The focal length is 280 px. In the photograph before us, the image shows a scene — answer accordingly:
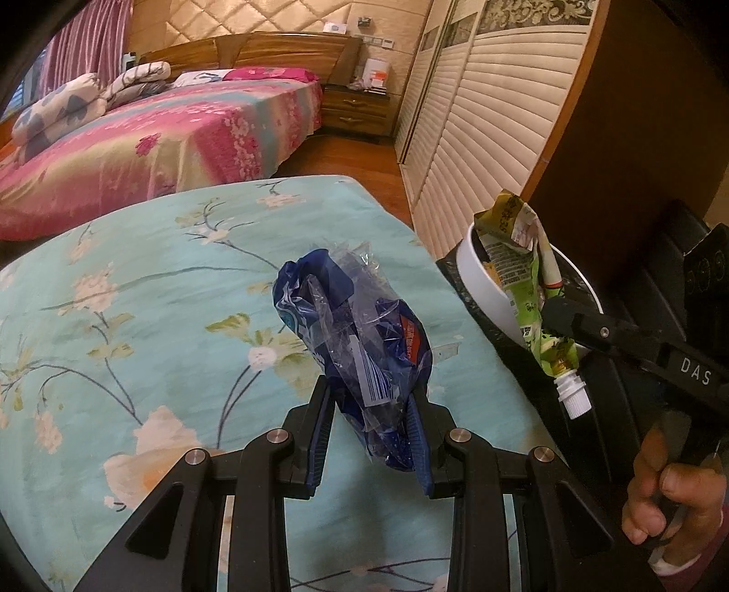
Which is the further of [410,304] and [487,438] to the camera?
[410,304]

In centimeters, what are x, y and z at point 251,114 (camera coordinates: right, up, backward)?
(-36.8, 63.8, -71.0)

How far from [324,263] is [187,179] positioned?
0.58 meters

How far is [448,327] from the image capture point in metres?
0.22

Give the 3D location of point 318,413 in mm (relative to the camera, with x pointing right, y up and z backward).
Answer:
(-15, -33, -90)

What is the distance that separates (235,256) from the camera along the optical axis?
225 mm

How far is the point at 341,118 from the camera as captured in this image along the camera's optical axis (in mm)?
1744

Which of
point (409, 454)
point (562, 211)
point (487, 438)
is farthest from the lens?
point (562, 211)

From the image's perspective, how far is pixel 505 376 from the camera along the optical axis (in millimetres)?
199

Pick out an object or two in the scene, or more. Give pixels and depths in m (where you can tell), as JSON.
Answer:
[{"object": "white bin", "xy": [482, 283], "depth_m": 0.233}, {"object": "crumpled blue wrapper", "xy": [355, 337], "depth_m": 0.103}, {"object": "green pouch", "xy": [528, 283]}]

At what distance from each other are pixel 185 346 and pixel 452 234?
0.83m

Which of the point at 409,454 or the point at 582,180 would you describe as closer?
the point at 409,454

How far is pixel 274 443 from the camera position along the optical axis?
7.2cm

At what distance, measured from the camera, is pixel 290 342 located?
185 mm

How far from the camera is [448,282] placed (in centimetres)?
25.3

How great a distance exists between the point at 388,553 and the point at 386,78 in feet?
7.87

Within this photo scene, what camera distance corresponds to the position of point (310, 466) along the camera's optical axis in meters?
0.07

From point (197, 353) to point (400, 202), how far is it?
1.38 m
